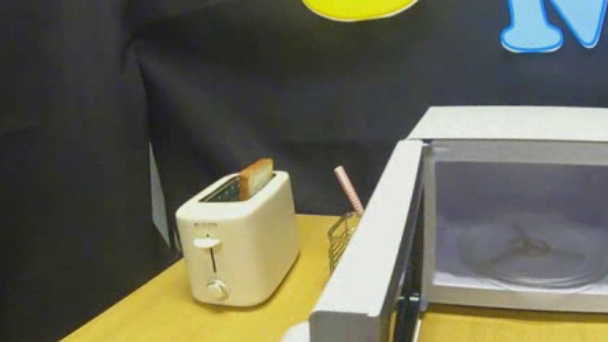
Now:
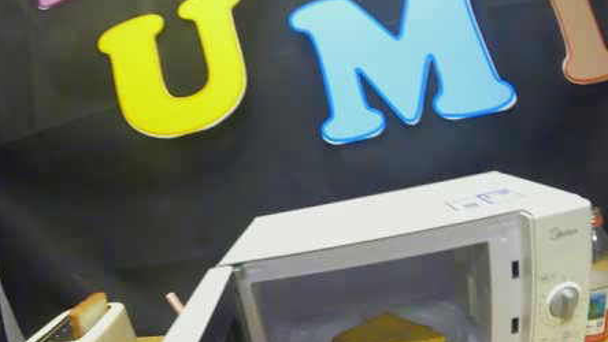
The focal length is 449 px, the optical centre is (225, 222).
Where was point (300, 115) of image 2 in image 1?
[479, 20]
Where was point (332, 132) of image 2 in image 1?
[511, 40]
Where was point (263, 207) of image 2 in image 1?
[437, 100]
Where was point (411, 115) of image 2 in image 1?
[589, 39]
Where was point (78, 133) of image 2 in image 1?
[250, 10]
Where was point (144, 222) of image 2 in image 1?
[313, 104]
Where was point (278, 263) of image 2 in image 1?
[464, 145]
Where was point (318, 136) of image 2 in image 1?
[497, 41]
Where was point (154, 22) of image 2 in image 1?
out of view
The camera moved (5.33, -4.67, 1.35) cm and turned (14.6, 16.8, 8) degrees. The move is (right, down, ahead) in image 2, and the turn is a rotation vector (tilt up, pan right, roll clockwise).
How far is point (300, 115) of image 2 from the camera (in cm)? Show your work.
In image 1: (479, 20)
Lens distortion: too large to triangulate
Depth by eye ≈ 77.2 cm
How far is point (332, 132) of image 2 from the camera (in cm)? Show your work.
In image 1: (511, 40)
Lens distortion: too large to triangulate
Depth by eye ≈ 76.1 cm
